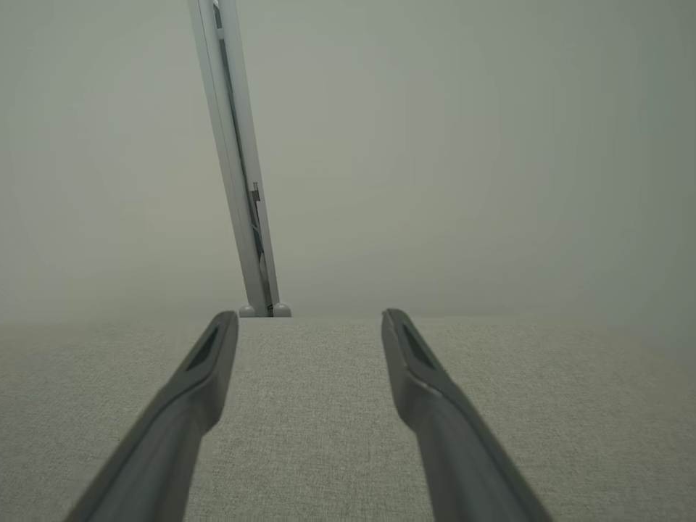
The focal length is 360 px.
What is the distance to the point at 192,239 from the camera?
703 millimetres

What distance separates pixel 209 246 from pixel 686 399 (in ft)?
2.31

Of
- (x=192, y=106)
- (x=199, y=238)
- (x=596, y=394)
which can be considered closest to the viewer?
(x=596, y=394)

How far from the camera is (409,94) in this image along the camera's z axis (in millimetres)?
589

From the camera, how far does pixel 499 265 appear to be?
2.224 feet

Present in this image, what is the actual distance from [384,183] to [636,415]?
1.524ft

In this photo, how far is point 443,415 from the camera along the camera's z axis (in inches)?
2.84

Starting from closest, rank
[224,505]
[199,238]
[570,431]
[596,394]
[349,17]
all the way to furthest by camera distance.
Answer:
[224,505] < [570,431] < [596,394] < [349,17] < [199,238]

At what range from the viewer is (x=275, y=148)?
0.64 m

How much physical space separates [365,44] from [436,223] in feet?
1.00

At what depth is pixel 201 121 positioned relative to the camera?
2.031 feet

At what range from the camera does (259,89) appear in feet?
1.98

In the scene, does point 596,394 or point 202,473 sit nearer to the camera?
point 202,473

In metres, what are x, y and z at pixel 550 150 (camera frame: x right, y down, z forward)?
(0.309, -0.169, 0.600)

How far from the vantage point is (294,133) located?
0.62 meters

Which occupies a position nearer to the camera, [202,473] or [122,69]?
[202,473]

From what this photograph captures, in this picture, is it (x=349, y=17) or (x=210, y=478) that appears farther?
(x=349, y=17)

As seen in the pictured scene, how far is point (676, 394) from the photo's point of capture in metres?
0.32

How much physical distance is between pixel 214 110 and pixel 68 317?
2.103ft

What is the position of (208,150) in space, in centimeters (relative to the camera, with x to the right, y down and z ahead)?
(-25.1, -19.9, 63.6)

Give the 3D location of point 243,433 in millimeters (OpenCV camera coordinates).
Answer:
(-80, 133, 260)

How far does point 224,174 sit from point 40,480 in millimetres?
537
